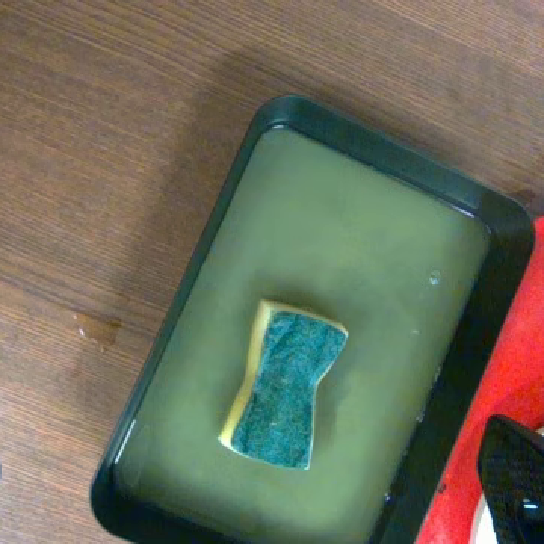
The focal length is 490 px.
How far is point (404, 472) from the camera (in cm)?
31.7
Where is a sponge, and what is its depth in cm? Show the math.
Position in the image: (298, 340)
Endpoints: (261, 460), (305, 312)
Size in the image = sqrt((305 - 261)^2 + (460 - 312)^2) = 154 px
Real size: about 9.0 cm
Distance = focal length * real size / size in the image = 490 * 9.0 / 154 = 28.6 cm
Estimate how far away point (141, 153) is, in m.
0.317
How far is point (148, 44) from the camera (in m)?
0.320
